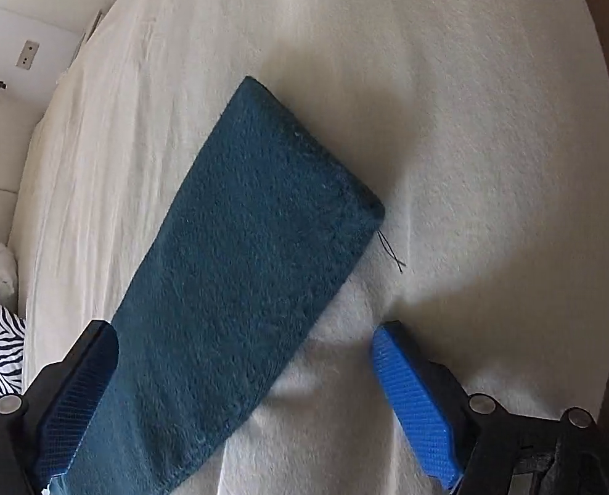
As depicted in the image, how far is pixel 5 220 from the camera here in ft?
4.855

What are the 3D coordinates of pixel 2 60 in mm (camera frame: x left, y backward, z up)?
(1679, -1457, 1056)

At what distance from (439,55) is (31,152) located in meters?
1.978

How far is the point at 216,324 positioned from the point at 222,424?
0.050 meters

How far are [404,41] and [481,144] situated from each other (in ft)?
0.196

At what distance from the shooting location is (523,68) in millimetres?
101

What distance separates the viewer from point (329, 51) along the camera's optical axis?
16.8cm

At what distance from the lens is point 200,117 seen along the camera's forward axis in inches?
9.25

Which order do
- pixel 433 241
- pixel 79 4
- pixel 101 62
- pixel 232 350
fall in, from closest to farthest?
1. pixel 433 241
2. pixel 232 350
3. pixel 101 62
4. pixel 79 4

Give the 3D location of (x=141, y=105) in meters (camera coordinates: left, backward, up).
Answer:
(0.151, -0.317, 0.133)

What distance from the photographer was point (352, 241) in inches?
5.44

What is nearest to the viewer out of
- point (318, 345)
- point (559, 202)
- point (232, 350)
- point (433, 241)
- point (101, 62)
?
point (559, 202)

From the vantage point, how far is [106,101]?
0.429 metres

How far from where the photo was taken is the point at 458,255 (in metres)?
0.112

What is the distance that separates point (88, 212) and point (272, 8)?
31.3 centimetres

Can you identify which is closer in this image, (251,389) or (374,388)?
(374,388)

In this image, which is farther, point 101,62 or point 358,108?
point 101,62

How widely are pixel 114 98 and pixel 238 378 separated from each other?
1.308ft

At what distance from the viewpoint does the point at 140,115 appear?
315 mm

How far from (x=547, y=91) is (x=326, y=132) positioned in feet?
0.310

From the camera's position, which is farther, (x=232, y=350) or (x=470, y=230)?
(x=232, y=350)

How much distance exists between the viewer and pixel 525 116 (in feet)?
0.330

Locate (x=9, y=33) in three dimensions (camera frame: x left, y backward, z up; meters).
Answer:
(1.675, -1.450, 1.248)
